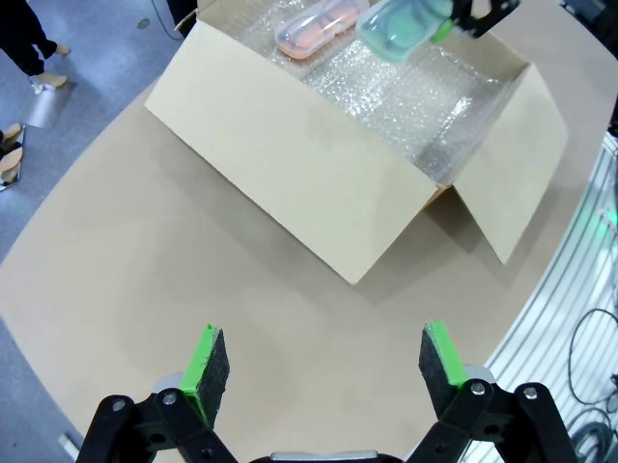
The surface at [518, 159] appears at a camera distance of 0.337 m.
The surface at [39, 153] appears at a camera distance of 1.418 m.
The surface at [388, 206] appears at a camera distance of 0.329 m.
